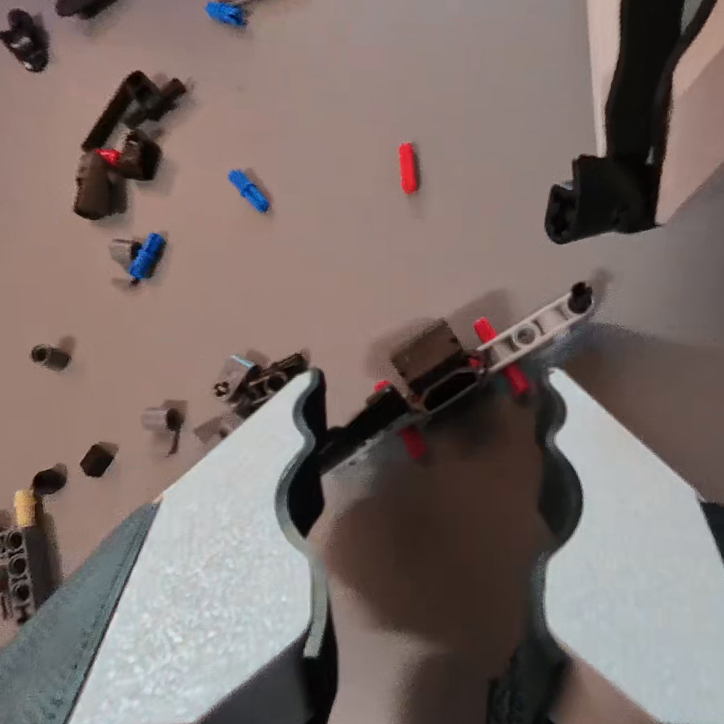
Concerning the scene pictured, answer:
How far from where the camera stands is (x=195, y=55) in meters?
0.232

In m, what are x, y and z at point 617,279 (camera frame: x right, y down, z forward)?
(0.073, -0.022, 0.162)

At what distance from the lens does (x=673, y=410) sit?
14.7cm

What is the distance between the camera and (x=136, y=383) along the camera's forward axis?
0.199 meters

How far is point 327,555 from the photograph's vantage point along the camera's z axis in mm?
164

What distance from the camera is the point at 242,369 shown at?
0.592ft

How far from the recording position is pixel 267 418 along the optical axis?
0.114 m

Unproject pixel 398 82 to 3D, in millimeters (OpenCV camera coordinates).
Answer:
(14, -87, 204)

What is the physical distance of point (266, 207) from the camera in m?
0.202

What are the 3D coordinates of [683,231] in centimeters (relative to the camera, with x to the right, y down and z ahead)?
(9.1, -3.5, 16.1)

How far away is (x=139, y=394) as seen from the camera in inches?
7.79

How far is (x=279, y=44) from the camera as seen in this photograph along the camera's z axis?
222 millimetres
